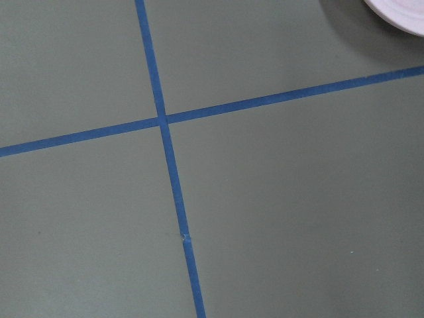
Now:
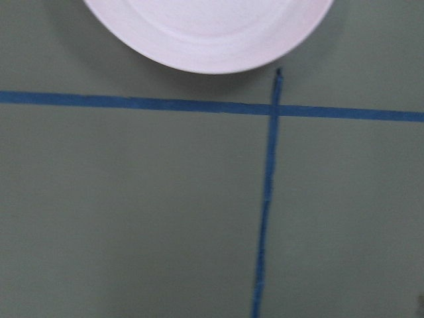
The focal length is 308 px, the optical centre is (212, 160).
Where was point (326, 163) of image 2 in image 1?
out of view
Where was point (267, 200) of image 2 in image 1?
out of view
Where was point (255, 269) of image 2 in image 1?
out of view
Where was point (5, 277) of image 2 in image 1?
[351, 219]
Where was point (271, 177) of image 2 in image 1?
out of view
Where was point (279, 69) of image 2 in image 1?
out of view
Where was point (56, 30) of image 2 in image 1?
[351, 39]
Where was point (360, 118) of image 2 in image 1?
out of view
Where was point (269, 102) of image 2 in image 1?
out of view
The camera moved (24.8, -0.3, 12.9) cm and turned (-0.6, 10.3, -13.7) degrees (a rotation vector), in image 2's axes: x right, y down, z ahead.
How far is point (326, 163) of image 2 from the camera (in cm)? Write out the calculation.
In image 1: out of view, so can't triangulate
Estimated depth ≈ 29.9 cm
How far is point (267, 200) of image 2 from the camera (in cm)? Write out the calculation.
In image 1: out of view, so can't triangulate
Estimated depth ≈ 29.3 cm
